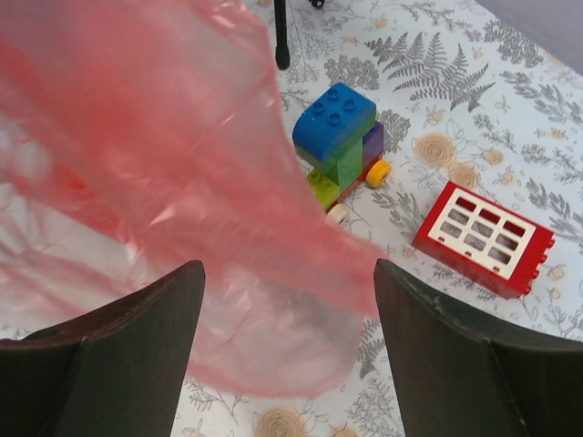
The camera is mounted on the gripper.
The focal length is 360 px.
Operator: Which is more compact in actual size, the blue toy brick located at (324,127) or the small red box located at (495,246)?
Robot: blue toy brick
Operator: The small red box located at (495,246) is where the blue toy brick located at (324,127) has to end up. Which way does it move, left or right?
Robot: right
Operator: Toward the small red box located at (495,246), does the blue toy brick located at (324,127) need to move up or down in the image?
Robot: down
